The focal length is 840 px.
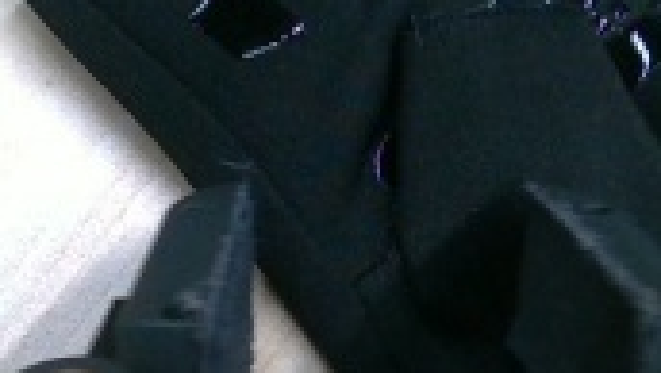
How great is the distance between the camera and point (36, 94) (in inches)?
4.90

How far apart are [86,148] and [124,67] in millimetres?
13

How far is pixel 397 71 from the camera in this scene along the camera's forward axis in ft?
0.354

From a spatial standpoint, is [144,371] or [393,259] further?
[393,259]

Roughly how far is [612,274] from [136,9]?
2.86 inches

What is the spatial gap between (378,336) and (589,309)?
2.7 centimetres

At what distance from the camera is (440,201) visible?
9.7cm

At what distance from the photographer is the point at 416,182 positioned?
9.9 cm

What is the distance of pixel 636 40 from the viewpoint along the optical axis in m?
0.117

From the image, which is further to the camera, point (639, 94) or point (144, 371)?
point (639, 94)

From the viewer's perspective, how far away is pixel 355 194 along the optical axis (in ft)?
0.332

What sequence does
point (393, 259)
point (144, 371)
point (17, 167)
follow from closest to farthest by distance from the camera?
point (144, 371) < point (393, 259) < point (17, 167)

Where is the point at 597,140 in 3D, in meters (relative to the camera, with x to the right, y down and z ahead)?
(0.032, -0.006, 0.102)

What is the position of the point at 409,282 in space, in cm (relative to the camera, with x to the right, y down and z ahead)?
(0.9, 1.1, 9.7)

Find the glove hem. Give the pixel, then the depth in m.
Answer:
[347, 201], 0.101 m

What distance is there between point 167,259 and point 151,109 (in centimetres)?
4.3

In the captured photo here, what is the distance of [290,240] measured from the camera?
3.91 inches

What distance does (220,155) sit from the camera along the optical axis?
0.338 ft
